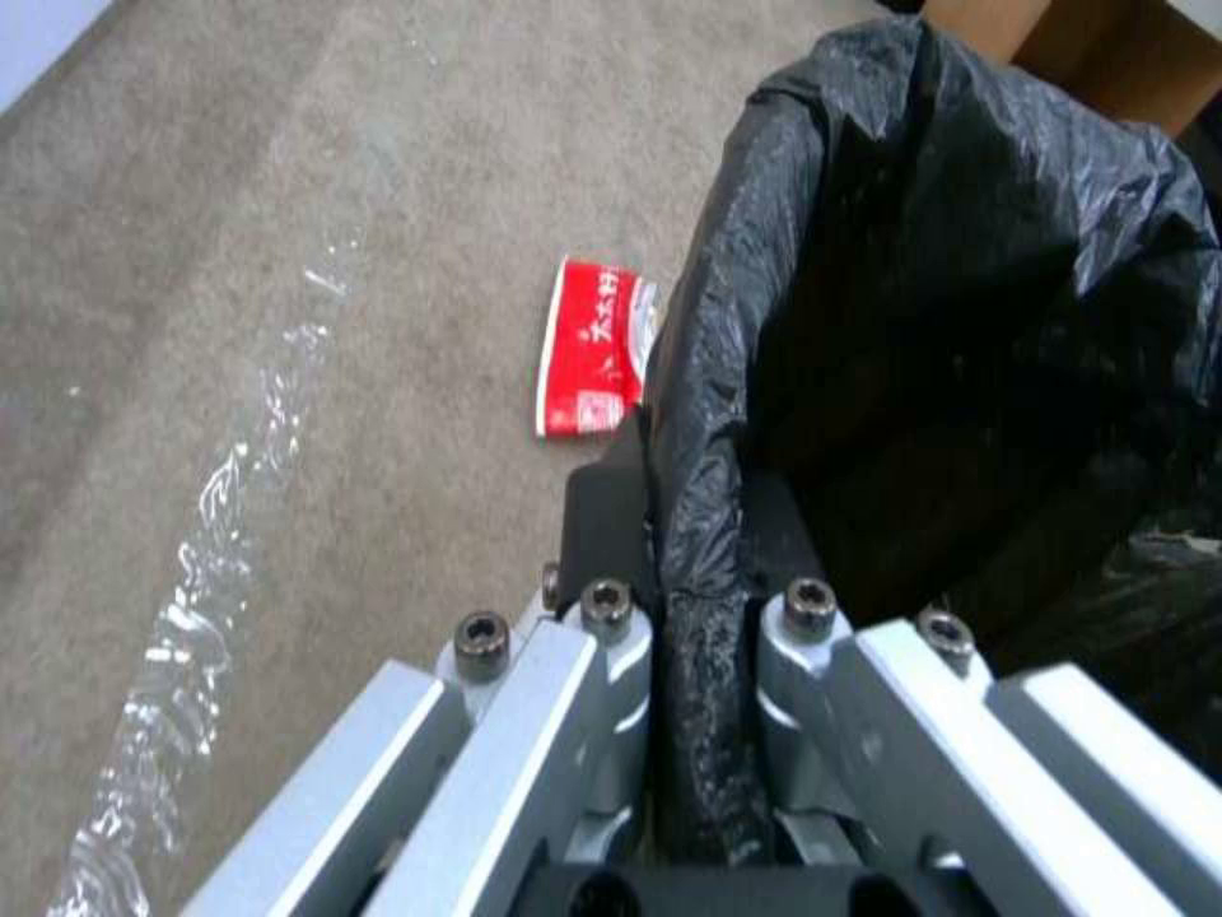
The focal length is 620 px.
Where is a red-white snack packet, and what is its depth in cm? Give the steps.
Position in the image: (600, 335)
Opposite edges: (583, 433), (612, 266)
Size in the image = sqrt((612 - 583)^2 + (433 - 266)^2) = 169 px
Actual size ≈ 14.5 cm
Distance from the camera = focal length * actual size / size in the image = 620 * 14.5 / 169 = 53.2 cm
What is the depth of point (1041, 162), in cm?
13.7
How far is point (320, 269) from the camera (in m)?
0.49
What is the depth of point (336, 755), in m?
0.07
